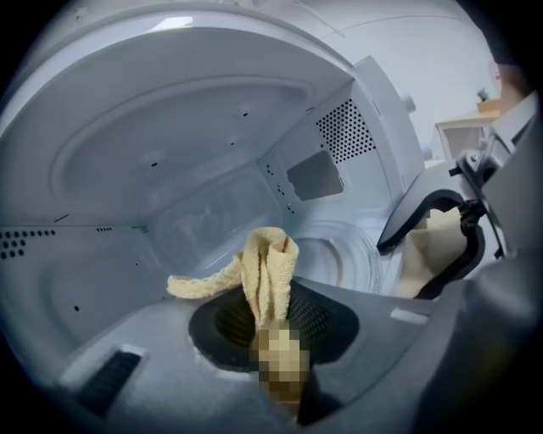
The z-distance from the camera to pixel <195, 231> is 24.2 centimeters.
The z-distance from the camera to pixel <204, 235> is 25.2 centimeters.
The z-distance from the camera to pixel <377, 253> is 11.1 centimeters.
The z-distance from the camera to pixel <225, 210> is 28.0 centimeters.
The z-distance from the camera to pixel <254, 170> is 29.6 centimeters.
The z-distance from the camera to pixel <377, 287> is 8.1 centimeters.
